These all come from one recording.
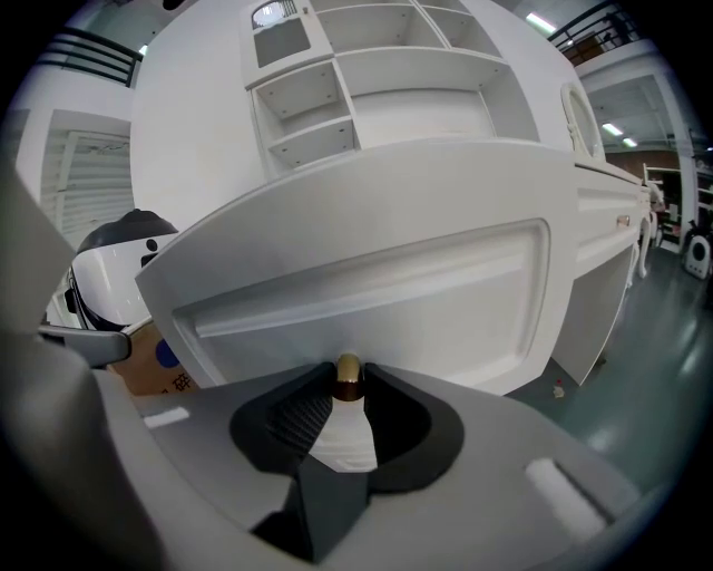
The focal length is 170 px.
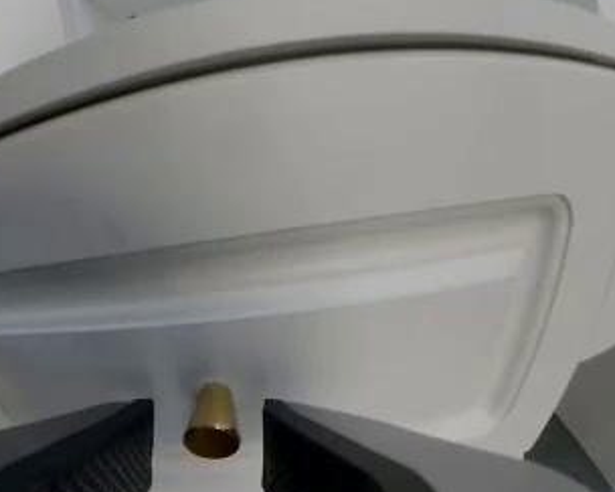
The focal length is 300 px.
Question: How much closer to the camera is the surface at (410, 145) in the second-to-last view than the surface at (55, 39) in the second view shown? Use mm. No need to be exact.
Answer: 347mm

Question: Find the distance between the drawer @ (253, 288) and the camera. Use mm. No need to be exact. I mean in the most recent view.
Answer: 97mm

